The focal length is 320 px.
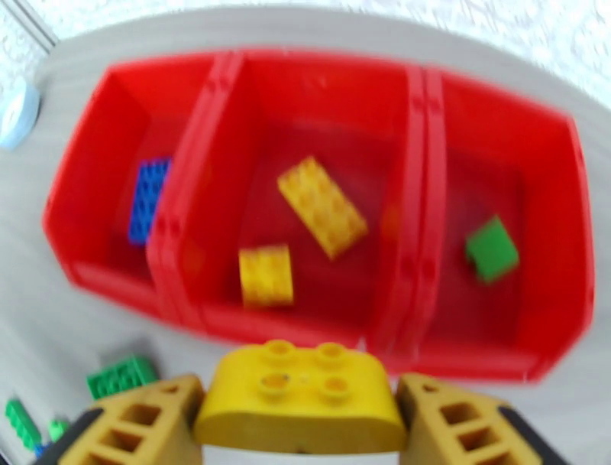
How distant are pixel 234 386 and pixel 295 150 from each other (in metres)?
0.20

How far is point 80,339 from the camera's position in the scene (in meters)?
0.22

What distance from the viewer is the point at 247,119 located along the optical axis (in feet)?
0.67

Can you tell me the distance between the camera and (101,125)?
20.7 centimetres

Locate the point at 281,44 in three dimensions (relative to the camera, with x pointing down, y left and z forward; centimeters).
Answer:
(-18.8, 2.2, 27.5)

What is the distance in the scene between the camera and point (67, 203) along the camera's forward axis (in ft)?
0.61

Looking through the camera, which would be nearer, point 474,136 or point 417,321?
point 417,321

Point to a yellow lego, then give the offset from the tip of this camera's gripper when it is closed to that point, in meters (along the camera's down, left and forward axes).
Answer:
[298, 398], offset (-0.012, 0.004, -0.025)

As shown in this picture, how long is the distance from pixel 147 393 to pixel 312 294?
5.82 inches

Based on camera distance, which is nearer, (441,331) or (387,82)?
(387,82)

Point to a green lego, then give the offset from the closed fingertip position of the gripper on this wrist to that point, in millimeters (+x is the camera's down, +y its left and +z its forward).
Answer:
(491, 248), offset (-39, -119, 91)

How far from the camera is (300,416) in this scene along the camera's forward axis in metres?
0.06

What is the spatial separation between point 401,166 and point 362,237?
2.56 inches

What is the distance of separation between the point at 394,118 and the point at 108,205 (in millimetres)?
239

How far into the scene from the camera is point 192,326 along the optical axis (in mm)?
180

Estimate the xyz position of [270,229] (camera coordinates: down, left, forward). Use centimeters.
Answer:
(-0.4, 2.3, 22.6)

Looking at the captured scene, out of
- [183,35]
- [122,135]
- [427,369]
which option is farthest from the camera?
[183,35]

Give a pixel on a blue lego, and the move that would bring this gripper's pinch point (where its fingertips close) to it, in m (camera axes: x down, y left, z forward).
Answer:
(149, 199), offset (-0.076, 0.121, 0.134)

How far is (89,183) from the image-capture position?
209 mm

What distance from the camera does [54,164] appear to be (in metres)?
0.28
